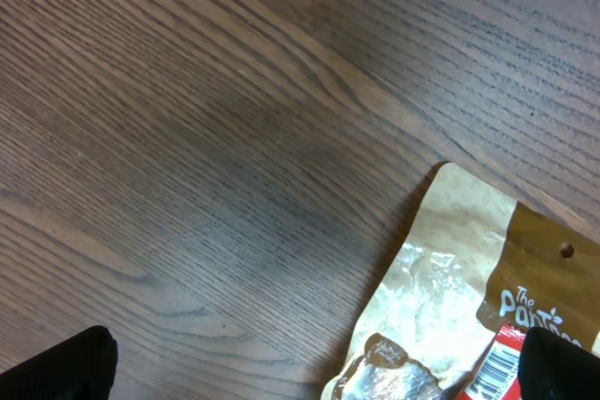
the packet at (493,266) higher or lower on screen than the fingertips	higher
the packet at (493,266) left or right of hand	right
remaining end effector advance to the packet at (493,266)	8.6 cm
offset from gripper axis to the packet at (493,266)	8.9 cm to the right, 3.3 cm down
